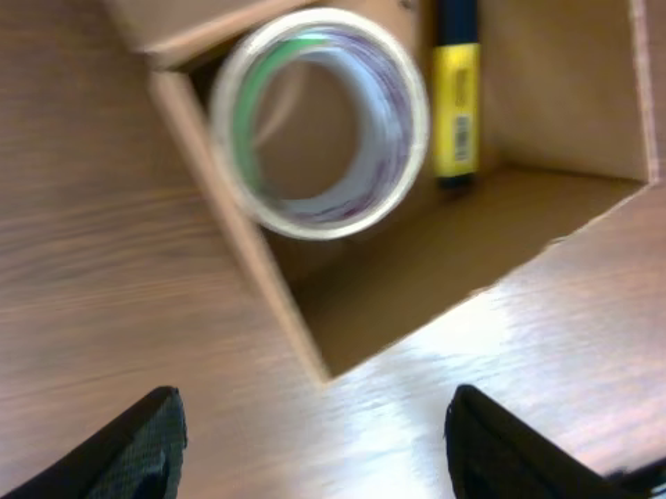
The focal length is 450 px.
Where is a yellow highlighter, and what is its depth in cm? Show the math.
Location: (455, 56)
Opposite edges: (433, 94), (477, 94)
Apparent size = 477 - 433 = 44 px
Real size ≈ 2.7 cm
Depth = focal length × real size / apparent size = 450 × 2.7 / 44 = 27.6 cm
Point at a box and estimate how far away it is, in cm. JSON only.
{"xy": [354, 290], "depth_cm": 24.5}
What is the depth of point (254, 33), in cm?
16.0
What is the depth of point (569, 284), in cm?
36.5
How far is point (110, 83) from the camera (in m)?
0.216
